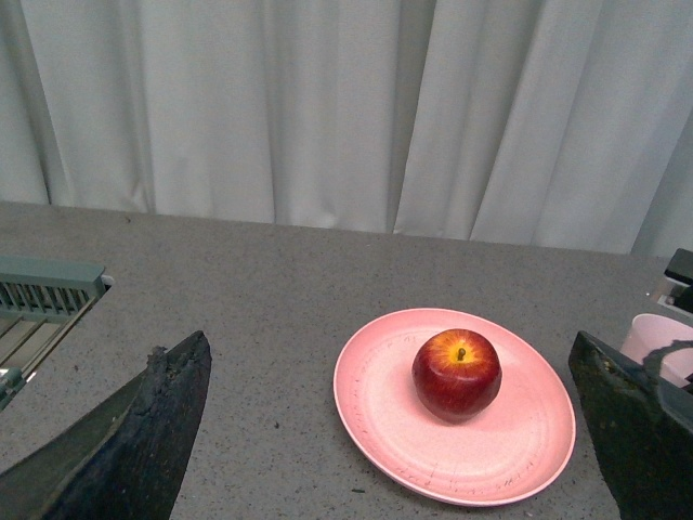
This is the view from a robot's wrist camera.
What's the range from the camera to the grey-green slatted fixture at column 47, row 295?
about 602 millimetres

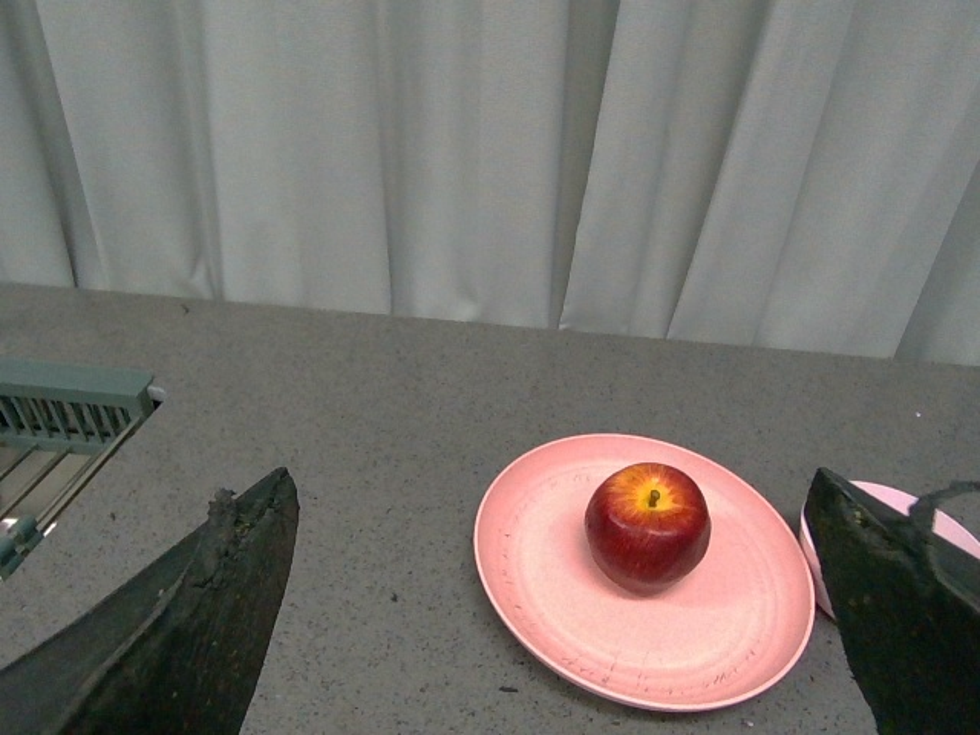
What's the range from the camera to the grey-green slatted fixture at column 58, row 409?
about 604 millimetres

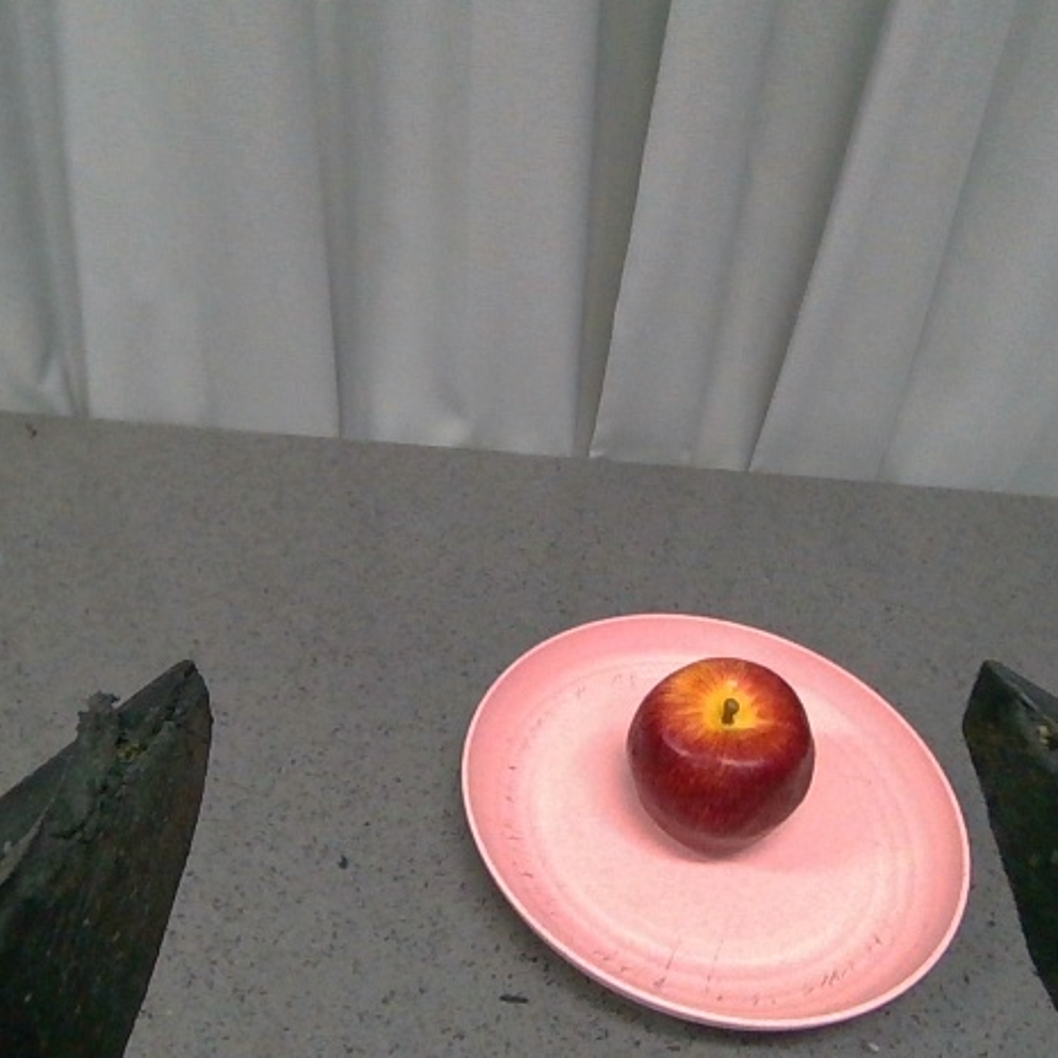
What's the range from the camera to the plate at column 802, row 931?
about 382 millimetres

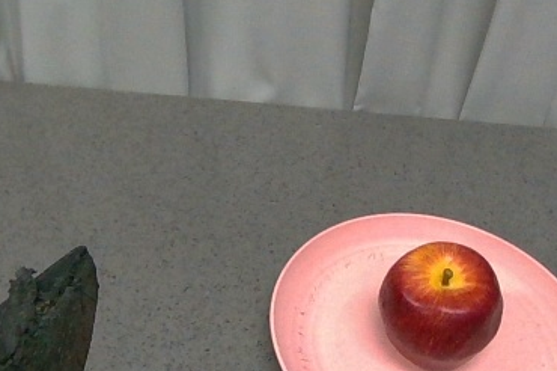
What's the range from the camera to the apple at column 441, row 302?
about 377 millimetres

